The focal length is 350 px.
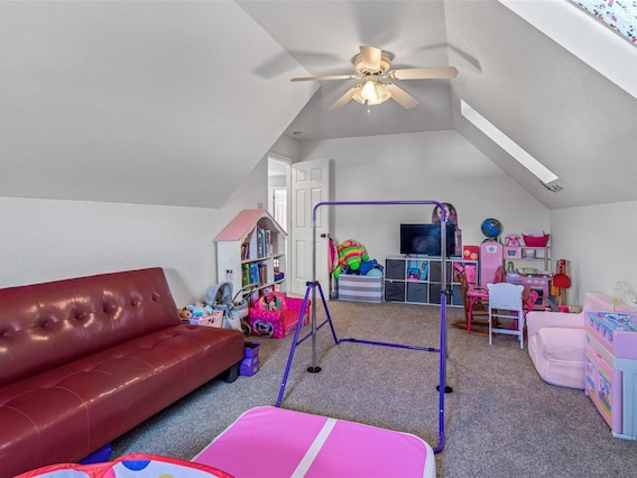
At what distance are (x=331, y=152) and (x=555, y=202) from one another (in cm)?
337

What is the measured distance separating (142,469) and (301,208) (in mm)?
4966

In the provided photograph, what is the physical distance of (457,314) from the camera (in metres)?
4.66

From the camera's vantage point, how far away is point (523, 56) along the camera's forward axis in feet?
6.04

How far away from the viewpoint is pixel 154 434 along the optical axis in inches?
81.9

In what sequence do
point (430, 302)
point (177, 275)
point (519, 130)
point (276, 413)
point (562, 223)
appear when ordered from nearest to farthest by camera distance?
point (276, 413) < point (519, 130) < point (177, 275) < point (562, 223) < point (430, 302)

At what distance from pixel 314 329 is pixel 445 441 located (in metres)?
1.31

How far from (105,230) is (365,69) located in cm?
235

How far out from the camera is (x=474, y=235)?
5.22 metres

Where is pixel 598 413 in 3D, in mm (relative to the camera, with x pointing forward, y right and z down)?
(2231, 1806, 1125)

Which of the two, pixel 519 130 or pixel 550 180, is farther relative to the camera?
pixel 550 180

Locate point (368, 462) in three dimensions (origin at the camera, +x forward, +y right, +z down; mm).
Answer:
(1581, 226, 1010)

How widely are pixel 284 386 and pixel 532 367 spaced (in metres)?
2.11

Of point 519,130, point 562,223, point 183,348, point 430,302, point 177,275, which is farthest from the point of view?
point 430,302

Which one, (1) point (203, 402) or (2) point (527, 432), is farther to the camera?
(1) point (203, 402)

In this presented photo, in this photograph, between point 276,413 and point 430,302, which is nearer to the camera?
point 276,413

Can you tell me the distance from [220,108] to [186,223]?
132 cm

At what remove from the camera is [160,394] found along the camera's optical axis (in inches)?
81.2

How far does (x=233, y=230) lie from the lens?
3.97 metres

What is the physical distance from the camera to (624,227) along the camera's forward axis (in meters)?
2.59

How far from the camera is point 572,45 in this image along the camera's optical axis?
153 centimetres

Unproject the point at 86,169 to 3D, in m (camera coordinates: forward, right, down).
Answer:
(2.40, -1.56, -0.47)

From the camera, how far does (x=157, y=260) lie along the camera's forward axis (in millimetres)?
3241
